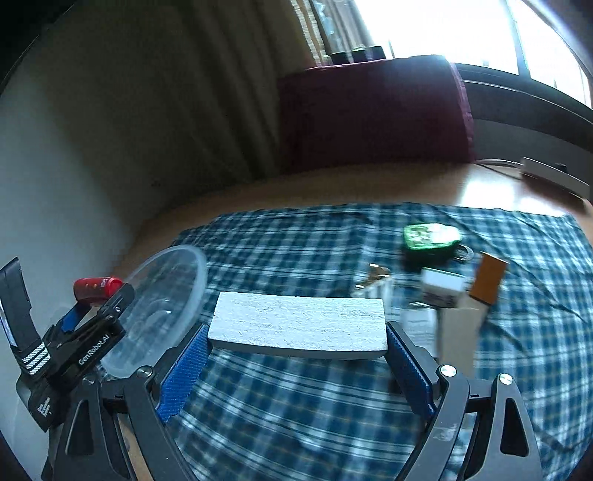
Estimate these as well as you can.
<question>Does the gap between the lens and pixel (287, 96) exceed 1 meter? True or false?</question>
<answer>false</answer>
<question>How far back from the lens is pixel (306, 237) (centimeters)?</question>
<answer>~29.1 centimeters</answer>
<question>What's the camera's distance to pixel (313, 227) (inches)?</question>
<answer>~11.8 inches</answer>
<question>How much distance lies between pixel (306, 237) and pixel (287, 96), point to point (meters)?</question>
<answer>~0.411 meters</answer>
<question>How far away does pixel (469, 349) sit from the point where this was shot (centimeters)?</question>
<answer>~11.1 centimeters</answer>
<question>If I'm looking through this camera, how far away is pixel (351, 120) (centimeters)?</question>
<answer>~41.8 centimeters</answer>
